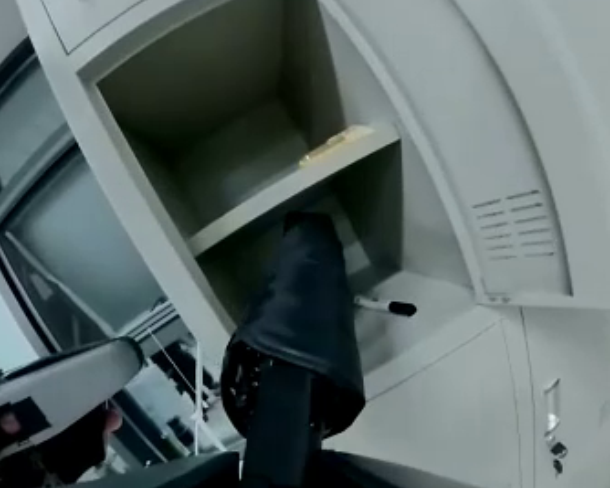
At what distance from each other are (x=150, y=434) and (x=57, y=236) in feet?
3.480

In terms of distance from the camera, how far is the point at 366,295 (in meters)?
0.486

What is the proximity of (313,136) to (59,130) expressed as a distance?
0.979 meters

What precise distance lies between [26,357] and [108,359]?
1.366 meters

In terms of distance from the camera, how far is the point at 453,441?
27.4 cm

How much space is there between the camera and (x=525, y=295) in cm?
22.9

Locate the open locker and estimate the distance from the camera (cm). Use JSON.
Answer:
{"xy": [241, 106], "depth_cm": 59.6}

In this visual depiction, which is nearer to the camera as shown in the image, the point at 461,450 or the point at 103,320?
the point at 461,450

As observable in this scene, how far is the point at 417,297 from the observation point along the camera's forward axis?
372mm

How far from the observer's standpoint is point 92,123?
22.2 centimetres

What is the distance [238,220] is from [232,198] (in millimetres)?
370

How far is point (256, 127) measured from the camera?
642 mm

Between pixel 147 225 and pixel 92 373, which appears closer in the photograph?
pixel 92 373

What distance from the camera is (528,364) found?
0.280m

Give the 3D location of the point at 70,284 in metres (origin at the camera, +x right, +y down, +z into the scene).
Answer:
(-1.060, 0.125, 0.998)

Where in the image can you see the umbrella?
(294,329)

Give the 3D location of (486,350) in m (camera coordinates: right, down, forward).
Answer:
(0.210, 0.108, 0.270)

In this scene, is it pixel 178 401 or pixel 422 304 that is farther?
pixel 178 401

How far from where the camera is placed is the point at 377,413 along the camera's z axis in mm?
256
